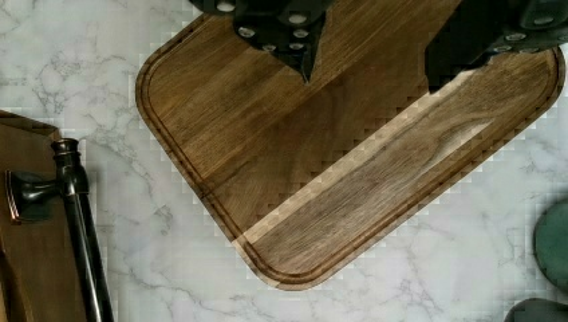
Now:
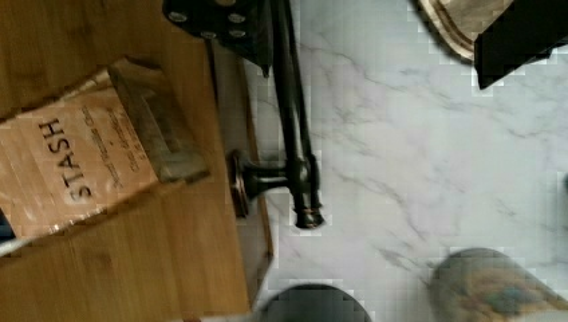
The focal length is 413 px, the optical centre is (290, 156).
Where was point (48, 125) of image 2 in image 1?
out of view
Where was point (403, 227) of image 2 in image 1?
out of view
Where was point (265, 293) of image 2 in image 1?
out of view
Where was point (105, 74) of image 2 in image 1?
out of view
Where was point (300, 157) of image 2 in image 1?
out of view
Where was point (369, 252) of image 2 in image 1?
out of view
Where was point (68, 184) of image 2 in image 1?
out of view
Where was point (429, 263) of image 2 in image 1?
out of view
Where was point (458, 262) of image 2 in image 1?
out of view
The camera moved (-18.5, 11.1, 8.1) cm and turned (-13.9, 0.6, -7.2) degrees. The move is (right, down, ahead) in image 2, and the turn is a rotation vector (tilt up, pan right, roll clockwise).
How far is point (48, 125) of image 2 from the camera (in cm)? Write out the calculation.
Same point in image 1: out of view, so can't triangulate
Depth ≈ 23.1 cm
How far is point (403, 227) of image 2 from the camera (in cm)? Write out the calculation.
Same point in image 1: out of view, so can't triangulate
Depth ≈ 40.2 cm
